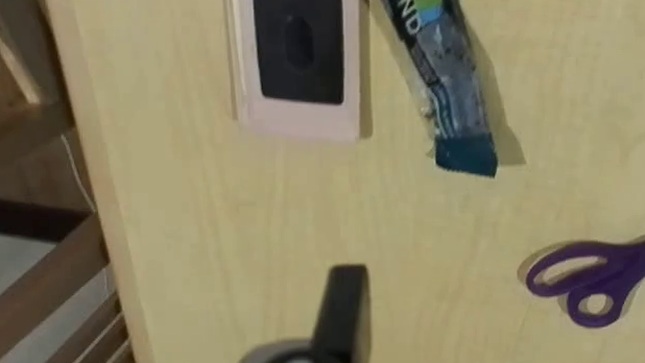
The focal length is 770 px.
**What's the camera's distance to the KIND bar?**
16.9 inches

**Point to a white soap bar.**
Not visible

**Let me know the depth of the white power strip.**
Can't see any white power strip

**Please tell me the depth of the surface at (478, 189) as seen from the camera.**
19.4 inches

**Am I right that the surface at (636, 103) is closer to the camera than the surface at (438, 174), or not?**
Yes

